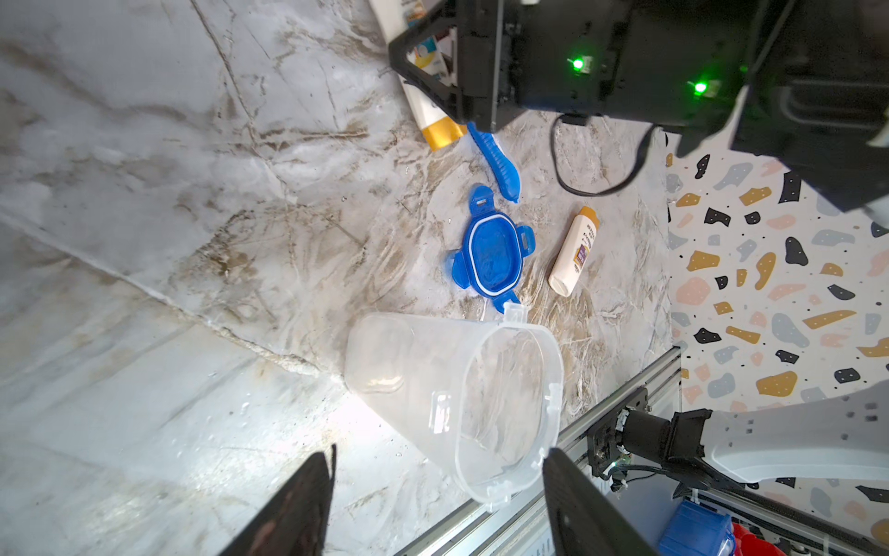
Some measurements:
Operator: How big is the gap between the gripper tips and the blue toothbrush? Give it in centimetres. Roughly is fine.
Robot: 29 cm.
